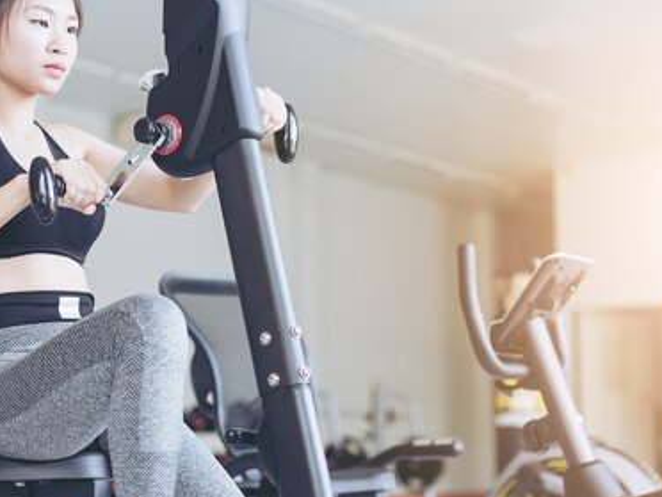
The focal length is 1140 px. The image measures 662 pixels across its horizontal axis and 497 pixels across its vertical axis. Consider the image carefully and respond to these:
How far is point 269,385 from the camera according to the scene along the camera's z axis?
1349mm

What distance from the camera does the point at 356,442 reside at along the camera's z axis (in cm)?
822

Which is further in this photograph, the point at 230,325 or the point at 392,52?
the point at 392,52

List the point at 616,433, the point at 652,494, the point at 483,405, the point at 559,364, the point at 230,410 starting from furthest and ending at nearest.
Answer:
the point at 483,405 > the point at 616,433 > the point at 230,410 > the point at 559,364 > the point at 652,494

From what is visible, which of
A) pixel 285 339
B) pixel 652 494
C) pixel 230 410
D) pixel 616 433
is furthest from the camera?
pixel 616 433

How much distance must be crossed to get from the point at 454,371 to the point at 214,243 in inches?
141

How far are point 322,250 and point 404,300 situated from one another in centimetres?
129

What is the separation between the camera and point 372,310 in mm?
10148

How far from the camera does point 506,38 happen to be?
6565 millimetres

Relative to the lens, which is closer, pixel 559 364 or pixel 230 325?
pixel 559 364

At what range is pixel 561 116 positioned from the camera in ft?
26.5

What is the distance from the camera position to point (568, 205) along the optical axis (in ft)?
31.1

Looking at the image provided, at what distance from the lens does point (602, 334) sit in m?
9.31

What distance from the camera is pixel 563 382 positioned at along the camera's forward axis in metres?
2.40

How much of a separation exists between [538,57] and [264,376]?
19.1 ft

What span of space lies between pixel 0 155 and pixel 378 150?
24.6 ft

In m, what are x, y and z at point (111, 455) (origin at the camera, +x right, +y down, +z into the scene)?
(-0.26, 0.25, 1.35)

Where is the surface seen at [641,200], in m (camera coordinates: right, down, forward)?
(2.40, -0.37, 9.00)

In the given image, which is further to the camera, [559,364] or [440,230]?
[440,230]

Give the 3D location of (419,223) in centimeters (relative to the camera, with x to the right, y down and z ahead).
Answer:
(82, -23, 1074)

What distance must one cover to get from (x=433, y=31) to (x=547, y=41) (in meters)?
0.67

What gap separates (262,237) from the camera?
1382 millimetres

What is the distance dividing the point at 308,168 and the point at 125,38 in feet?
9.93
